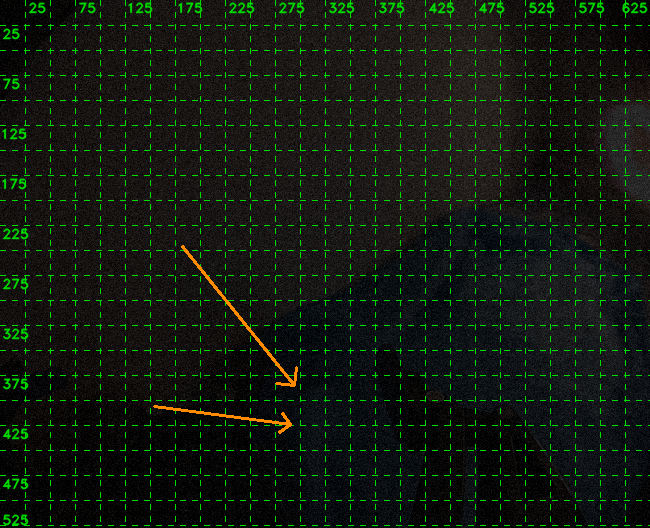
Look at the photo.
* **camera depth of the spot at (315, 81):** 227 millimetres.
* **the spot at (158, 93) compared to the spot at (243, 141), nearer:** The spot at (158, 93).
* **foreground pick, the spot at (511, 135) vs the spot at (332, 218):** The spot at (332, 218).
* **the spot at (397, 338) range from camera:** 277 millimetres.
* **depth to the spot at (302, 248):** 364 millimetres.
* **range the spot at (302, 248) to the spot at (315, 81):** 231 millimetres.
